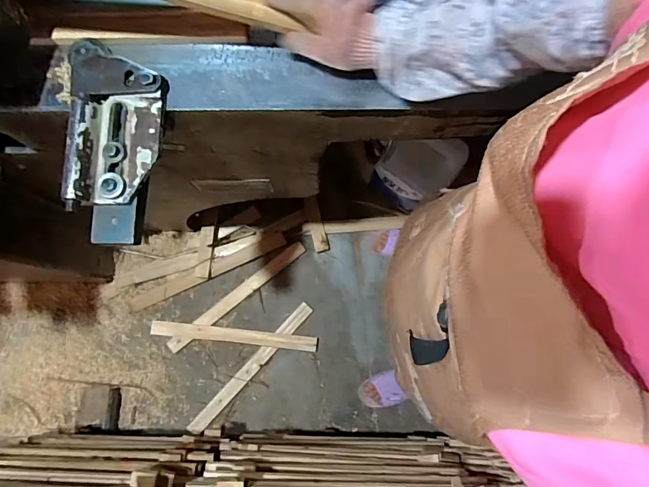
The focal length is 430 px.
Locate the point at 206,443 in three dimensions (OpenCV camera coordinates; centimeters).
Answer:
(-26.5, 45.0, 95.5)

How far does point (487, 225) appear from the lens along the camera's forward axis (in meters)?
0.281

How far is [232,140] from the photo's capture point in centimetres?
66.7

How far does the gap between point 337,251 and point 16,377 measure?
102.6 cm

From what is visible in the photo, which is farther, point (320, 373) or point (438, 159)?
point (320, 373)

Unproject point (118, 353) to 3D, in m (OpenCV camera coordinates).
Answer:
(-0.623, 0.333, 1.285)

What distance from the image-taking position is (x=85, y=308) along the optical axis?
130.8 centimetres

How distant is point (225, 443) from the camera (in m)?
0.955

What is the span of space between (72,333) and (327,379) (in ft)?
2.571

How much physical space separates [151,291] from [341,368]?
0.628m

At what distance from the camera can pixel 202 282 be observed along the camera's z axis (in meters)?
1.316

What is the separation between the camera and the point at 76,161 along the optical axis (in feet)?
1.721

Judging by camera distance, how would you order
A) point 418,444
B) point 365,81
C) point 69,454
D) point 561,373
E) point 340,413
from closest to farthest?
point 561,373
point 365,81
point 69,454
point 418,444
point 340,413

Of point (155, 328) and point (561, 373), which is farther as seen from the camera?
point (155, 328)

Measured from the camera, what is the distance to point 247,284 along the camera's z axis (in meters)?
1.317

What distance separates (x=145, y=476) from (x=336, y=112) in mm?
663

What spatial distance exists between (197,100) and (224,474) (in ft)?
2.037

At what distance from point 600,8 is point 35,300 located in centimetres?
150.6

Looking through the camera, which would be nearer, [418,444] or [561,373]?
[561,373]

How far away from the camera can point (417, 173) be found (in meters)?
1.143

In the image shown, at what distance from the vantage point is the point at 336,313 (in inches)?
51.39

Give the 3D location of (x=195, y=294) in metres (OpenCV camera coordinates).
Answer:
(-0.398, 0.159, 1.315)

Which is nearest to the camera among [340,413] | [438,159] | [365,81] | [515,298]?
[515,298]
